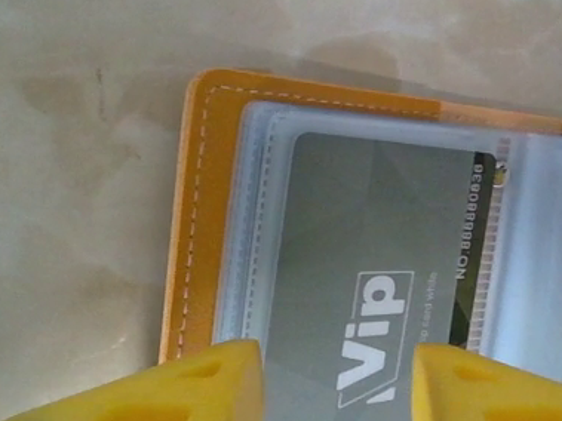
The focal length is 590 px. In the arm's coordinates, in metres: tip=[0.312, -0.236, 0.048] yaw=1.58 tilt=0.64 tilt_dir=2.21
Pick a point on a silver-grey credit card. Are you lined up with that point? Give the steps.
Silver-grey credit card: pixel (383, 218)
Going straight down, the gripper lands at: (275, 323)
Offset right in the picture ≈ 0.024 m
Offset up in the picture ≈ 0.019 m
Picture right, in the arm's axes = (cos(yaw), sin(yaw)) = (cos(1.58), sin(1.58)) = (-0.009, 1.000)
Picture up, in the arm's axes = (-sin(yaw), cos(yaw)) = (-1.000, -0.009)
Move = offset right × picture right + offset up × picture up = 0.024 × (-0.009, 1.000) + 0.019 × (-1.000, -0.009) = (-0.019, 0.024) m
Target = tip + move = (0.312, -0.236) + (-0.019, 0.024) = (0.293, -0.212) m
Length of the move = √((-0.019)² + 0.024²) = 0.031 m
Lined up (within 0.02 m)? 0.031 ≥ 0.02, so no
